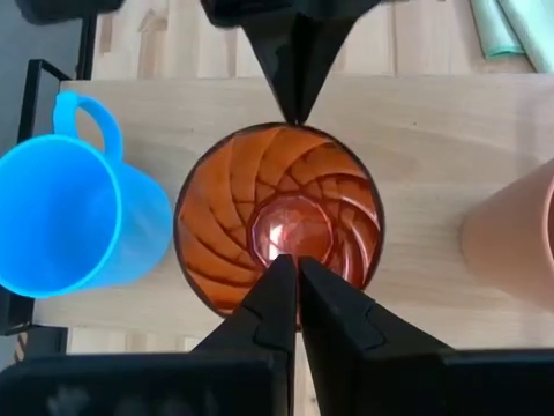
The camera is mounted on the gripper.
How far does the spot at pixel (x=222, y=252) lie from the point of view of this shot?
Depth: 15.9 centimeters.

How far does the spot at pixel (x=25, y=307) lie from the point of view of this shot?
Depth: 28.0 centimeters.

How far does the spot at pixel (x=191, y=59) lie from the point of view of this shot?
Depth: 45.6 centimeters.

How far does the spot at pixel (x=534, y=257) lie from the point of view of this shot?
Depth: 14.9 centimeters.

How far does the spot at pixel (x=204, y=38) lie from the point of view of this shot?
Depth: 45.8 centimeters.

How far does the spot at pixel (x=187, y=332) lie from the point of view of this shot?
Depth: 27.2 centimeters.

